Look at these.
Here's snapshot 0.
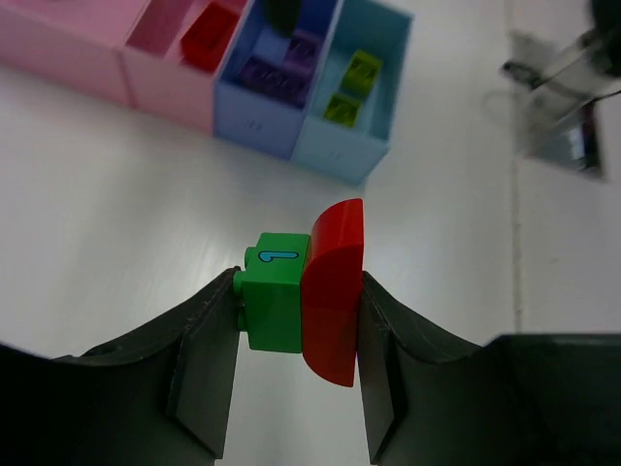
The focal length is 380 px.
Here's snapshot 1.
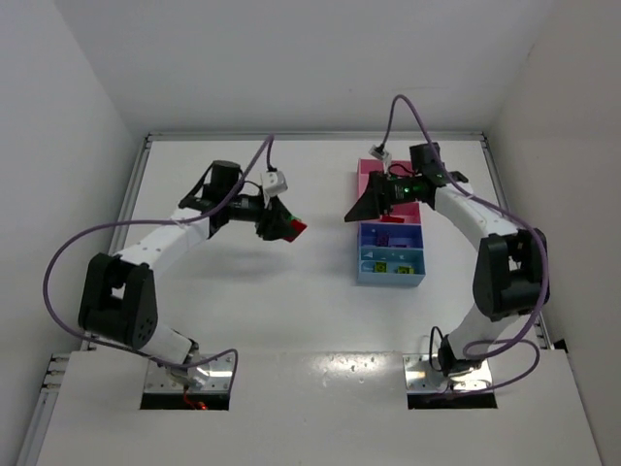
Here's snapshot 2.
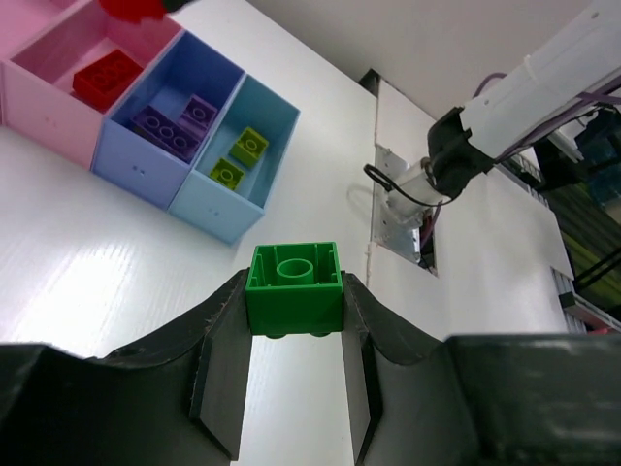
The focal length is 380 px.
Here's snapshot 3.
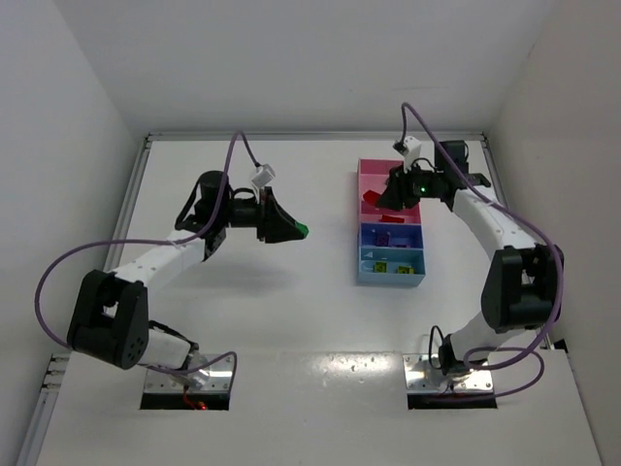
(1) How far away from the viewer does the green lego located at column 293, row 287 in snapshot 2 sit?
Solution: 12.3 cm
